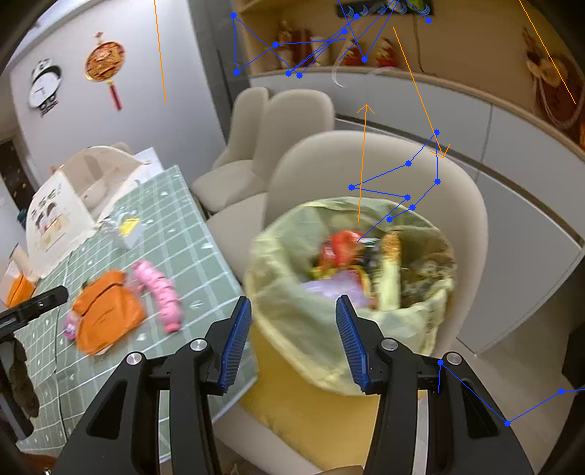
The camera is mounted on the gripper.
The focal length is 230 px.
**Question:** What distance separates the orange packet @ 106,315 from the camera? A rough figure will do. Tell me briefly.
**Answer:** About 23cm from the camera.

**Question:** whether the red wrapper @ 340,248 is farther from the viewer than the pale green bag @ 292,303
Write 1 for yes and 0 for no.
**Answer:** 1

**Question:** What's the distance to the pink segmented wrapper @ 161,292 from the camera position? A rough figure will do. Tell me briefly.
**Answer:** About 26cm from the camera.

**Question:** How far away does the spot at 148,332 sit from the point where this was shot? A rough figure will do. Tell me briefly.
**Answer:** 25cm or so.

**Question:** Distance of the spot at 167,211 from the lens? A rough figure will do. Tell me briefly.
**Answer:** Close to 45cm.

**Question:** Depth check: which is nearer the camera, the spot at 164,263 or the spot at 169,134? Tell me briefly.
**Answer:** The closer one is the spot at 164,263.

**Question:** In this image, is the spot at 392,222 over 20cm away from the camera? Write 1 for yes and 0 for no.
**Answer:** 1

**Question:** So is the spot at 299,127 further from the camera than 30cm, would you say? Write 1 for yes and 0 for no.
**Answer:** 1

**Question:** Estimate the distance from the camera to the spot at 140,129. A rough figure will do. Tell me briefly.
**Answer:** It's 145cm away.

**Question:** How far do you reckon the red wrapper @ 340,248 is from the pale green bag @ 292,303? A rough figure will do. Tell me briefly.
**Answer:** I'd say 11cm.

